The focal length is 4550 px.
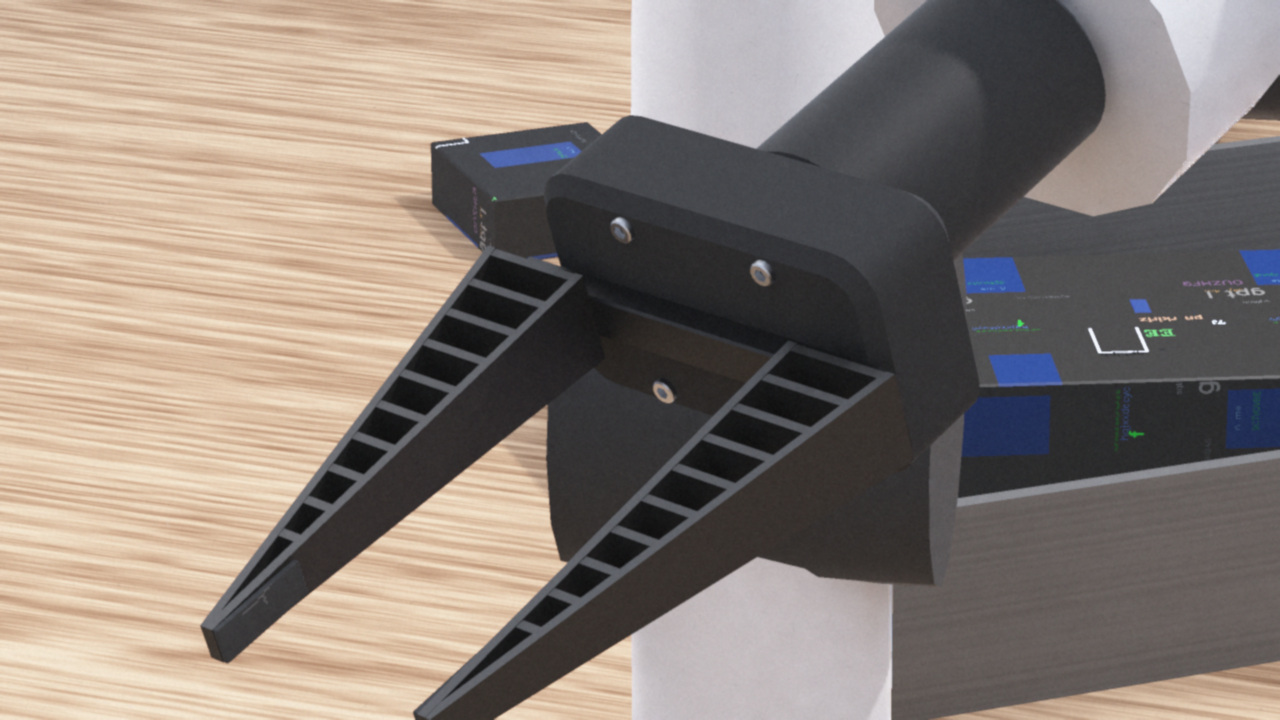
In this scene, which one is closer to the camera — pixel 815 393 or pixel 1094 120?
pixel 815 393

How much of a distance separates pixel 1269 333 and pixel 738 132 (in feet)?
1.439

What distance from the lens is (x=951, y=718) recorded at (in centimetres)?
149.9

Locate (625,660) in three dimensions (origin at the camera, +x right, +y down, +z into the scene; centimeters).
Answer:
(-0.5, 10.2, 154.3)

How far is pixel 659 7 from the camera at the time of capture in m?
1.268

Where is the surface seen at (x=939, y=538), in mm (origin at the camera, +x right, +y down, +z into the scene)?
(86, 51, 1310)

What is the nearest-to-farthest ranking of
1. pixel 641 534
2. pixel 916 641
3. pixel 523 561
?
pixel 641 534 → pixel 916 641 → pixel 523 561

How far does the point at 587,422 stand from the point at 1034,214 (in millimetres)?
536

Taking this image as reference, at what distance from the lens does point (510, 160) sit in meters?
1.940

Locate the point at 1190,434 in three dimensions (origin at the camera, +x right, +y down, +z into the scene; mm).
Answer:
(196, 26, 1617)

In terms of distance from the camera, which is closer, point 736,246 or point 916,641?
point 736,246

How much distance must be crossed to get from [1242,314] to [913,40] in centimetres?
81.8

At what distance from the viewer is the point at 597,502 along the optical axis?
4.244 feet

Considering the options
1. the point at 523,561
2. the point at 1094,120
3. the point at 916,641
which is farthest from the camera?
the point at 523,561

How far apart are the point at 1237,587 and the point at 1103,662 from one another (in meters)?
0.052

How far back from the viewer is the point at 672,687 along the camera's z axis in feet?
4.361

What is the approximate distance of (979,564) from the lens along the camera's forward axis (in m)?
1.484

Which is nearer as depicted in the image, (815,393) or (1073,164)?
(815,393)

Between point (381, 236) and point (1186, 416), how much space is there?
451mm

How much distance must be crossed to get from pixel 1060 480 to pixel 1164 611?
0.380 ft

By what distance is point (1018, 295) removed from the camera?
1.689 m

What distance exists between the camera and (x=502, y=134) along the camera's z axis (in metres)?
1.972

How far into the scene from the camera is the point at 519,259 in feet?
2.816
